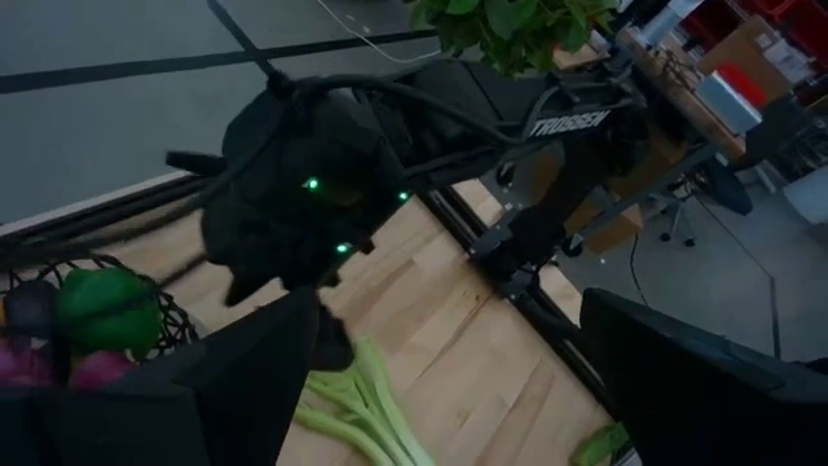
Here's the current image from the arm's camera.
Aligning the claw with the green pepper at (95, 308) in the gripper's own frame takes 263 mm to the left and 108 mm down.
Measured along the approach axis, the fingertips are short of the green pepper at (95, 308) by 188 mm.
